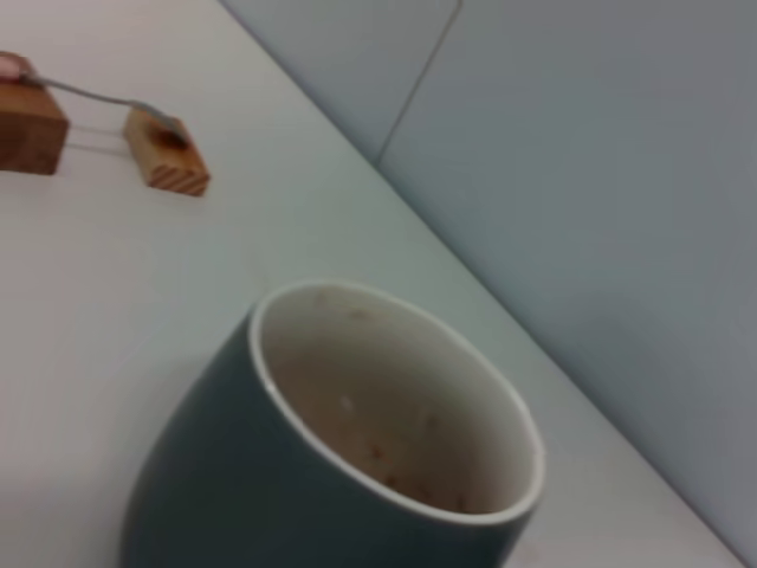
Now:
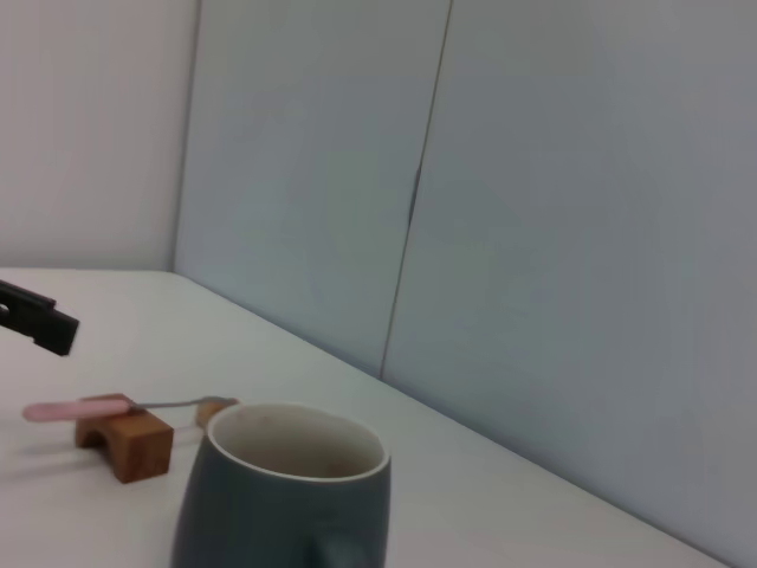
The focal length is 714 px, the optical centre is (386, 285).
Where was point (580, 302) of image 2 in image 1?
[646, 144]
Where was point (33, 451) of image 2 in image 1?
out of view
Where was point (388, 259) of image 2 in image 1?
[431, 19]
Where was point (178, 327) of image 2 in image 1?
[158, 21]
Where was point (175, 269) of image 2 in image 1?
out of view
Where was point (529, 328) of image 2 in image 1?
[569, 157]
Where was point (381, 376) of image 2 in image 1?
[378, 163]
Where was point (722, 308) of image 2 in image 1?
out of view
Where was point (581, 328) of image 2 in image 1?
[633, 177]
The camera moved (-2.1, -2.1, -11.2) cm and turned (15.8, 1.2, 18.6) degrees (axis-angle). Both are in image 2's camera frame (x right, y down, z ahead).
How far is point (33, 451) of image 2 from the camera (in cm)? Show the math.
Same point in image 1: out of view, so can't triangulate
Depth ≈ 42.8 cm
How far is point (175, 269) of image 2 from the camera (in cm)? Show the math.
Same point in image 1: out of view, so can't triangulate
Depth ≈ 96.7 cm
